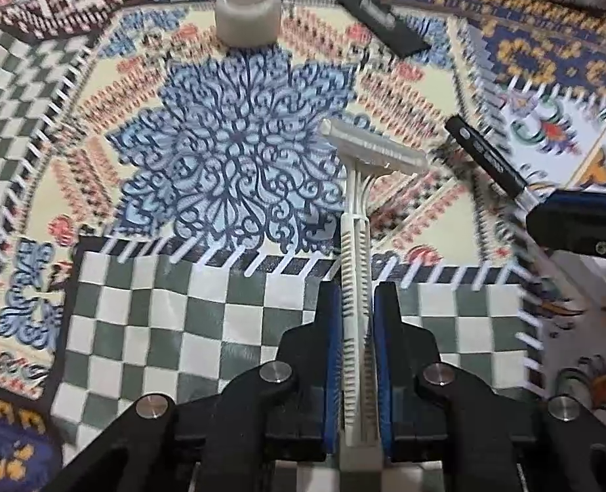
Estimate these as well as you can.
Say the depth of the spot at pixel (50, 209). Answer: 16.9 cm.
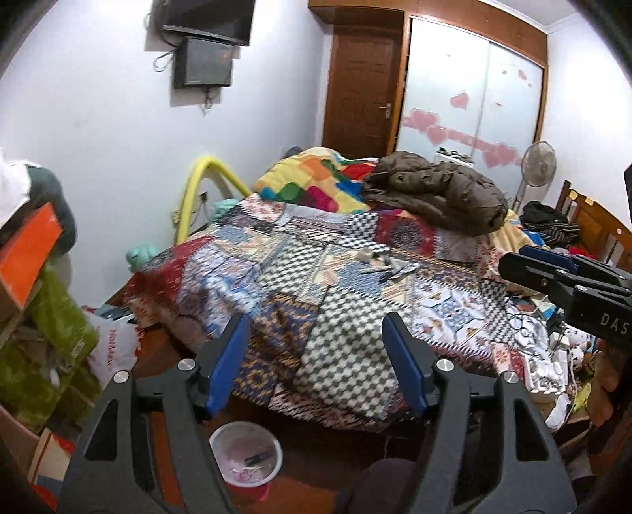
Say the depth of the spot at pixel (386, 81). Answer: 223.5 cm.
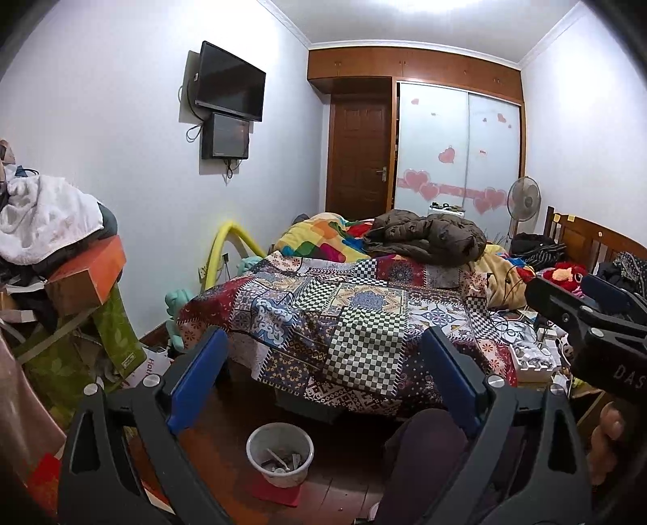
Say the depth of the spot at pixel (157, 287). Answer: 112.9 cm.
